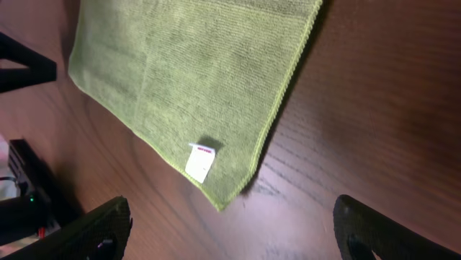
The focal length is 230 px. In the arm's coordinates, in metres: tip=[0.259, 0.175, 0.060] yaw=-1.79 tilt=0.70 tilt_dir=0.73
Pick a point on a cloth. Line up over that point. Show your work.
Cloth: pixel (183, 62)
Spot straight below the gripper: (291, 177)
Error right in the image ≈ -0.098 m
Error up in the image ≈ 0.088 m
Image right, in the arm's axes = (cos(yaw), sin(yaw)) = (cos(-1.79), sin(-1.79)) = (-0.217, -0.976)
Image up, in the arm's axes = (-sin(yaw), cos(yaw)) = (0.976, -0.217)
Move = error right × image right + error up × image up = -0.098 × (-0.217, -0.976) + 0.088 × (0.976, -0.217) = (0.107, 0.077) m
Target = tip + move = (0.259, 0.175) + (0.107, 0.077) = (0.366, 0.252) m
Distance to move = √(0.107² + 0.077²) = 0.132 m
Lined up before the move (within 0.02 m)? 0.132 ≥ 0.02, so no
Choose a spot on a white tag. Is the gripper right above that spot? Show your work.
White tag: pixel (200, 158)
Spot straight below the gripper: (291, 177)
Error right in the image ≈ -0.077 m
Error up in the image ≈ 0.005 m
Image right, in the arm's axes = (cos(yaw), sin(yaw)) = (cos(-1.79), sin(-1.79)) = (-0.217, -0.976)
Image up, in the arm's axes = (-sin(yaw), cos(yaw)) = (0.976, -0.217)
Move = error right × image right + error up × image up = -0.077 × (-0.217, -0.976) + 0.005 × (0.976, -0.217) = (0.022, 0.074) m
Target = tip + move = (0.259, 0.175) + (0.022, 0.074) = (0.281, 0.249) m
Distance to move = √(0.022² + 0.074²) = 0.077 m
Lined up (within 0.02 m)? 0.077 ≥ 0.02, so no
